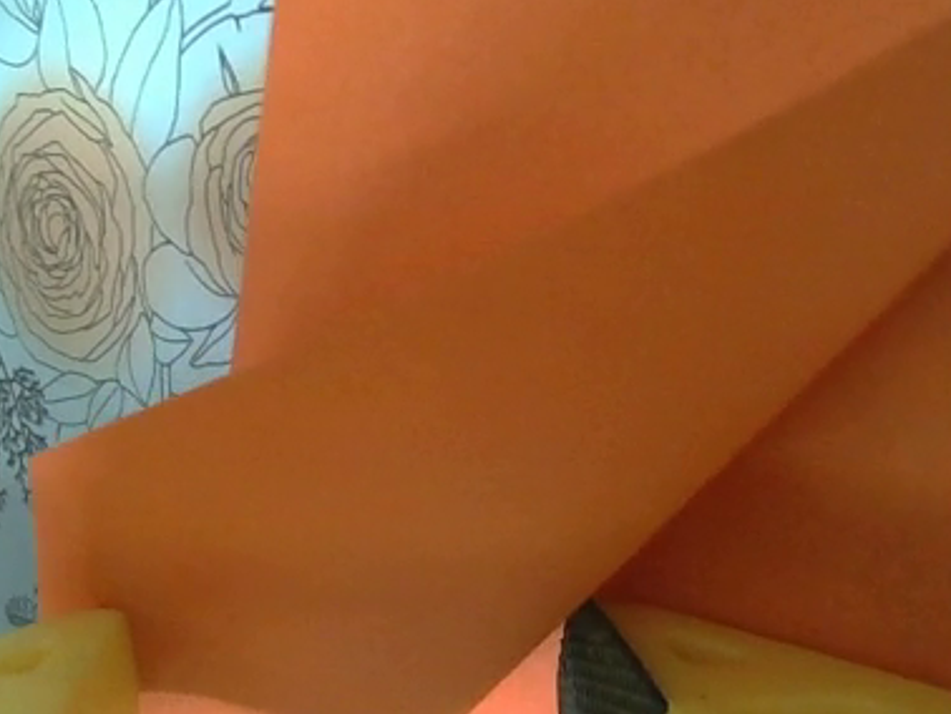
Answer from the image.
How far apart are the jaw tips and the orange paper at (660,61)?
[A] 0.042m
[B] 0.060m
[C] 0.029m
B
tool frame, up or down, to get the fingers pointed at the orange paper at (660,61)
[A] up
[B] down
A
